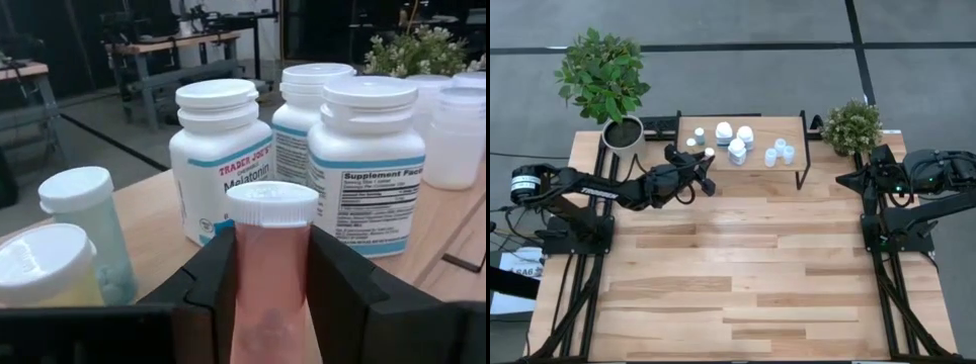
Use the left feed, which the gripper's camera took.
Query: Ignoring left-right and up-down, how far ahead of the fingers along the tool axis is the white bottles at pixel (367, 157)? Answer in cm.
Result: around 3.4 cm
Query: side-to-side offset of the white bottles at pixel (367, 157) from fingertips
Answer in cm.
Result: right: 4.4 cm
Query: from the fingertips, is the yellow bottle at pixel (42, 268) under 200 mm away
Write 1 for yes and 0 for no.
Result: 1
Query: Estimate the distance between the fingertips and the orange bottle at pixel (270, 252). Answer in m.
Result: around 0.018 m
